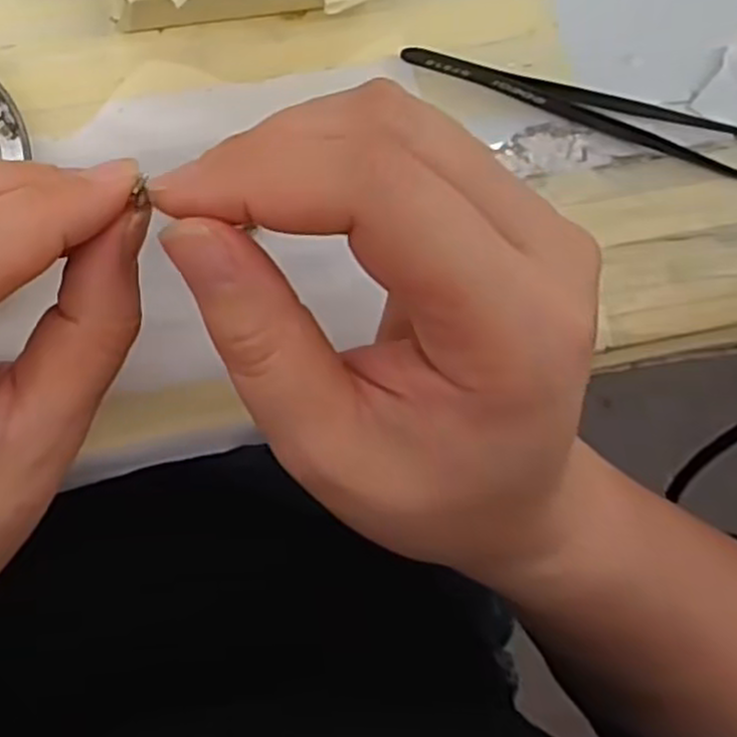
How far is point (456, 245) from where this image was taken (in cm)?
14.0

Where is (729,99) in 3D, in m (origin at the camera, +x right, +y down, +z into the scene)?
(0.112, -0.090, 0.279)

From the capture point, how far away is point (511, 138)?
0.859ft

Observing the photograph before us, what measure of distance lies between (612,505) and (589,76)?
0.129 m

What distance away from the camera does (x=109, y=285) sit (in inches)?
6.07

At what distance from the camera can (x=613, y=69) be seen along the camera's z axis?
27.1 centimetres

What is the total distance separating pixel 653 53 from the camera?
0.896 ft

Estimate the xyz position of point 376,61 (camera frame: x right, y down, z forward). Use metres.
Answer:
(0.003, -0.096, 0.242)

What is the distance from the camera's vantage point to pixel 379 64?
0.243 meters

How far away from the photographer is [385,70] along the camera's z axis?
0.244m

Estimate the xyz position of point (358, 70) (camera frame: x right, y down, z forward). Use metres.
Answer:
(-0.002, -0.093, 0.240)

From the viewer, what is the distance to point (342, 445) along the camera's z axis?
168 millimetres

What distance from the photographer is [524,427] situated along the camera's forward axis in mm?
162
